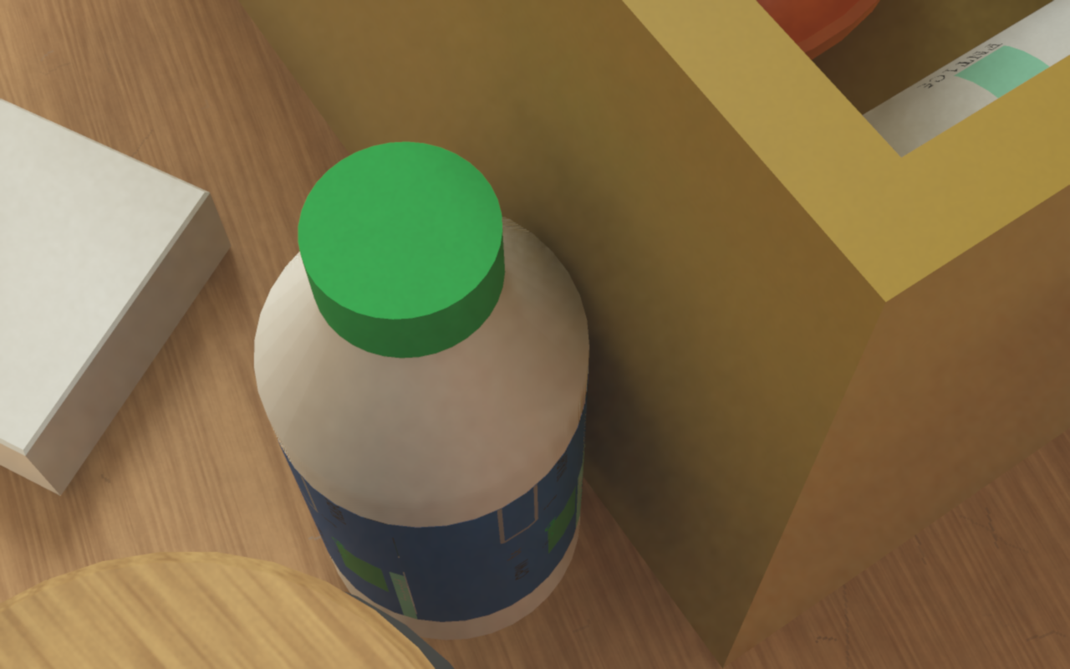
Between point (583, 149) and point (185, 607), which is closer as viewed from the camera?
point (185, 607)

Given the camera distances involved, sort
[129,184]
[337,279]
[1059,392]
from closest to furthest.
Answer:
1. [337,279]
2. [1059,392]
3. [129,184]

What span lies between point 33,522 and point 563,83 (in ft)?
0.602

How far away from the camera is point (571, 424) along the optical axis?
0.247m

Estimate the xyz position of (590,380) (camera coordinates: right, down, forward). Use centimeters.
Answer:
(1.1, 0.9, 28.2)

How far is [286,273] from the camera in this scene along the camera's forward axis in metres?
0.250

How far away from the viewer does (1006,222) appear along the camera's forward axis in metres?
0.163

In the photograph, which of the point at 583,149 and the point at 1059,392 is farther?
the point at 1059,392

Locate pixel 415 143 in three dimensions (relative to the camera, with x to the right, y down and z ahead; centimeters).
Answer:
(-1.8, -2.9, 22.0)

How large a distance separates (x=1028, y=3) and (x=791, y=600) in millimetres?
186

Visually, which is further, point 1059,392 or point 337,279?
point 1059,392

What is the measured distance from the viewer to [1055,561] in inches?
12.64

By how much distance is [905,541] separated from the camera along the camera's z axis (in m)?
0.323

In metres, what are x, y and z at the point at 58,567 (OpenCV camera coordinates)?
(-0.105, 0.052, 0.323)

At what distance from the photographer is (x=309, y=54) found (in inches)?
13.76

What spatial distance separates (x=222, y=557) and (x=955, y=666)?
0.616 feet

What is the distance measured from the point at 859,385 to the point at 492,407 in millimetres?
68

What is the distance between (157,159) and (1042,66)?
0.213m

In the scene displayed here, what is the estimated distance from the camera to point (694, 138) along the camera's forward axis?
0.180 m

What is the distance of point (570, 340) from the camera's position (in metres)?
0.243

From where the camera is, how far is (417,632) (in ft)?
1.026

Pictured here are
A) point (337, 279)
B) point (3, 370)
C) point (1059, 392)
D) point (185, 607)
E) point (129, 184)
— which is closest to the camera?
point (185, 607)

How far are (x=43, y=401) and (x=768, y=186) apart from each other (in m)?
0.197
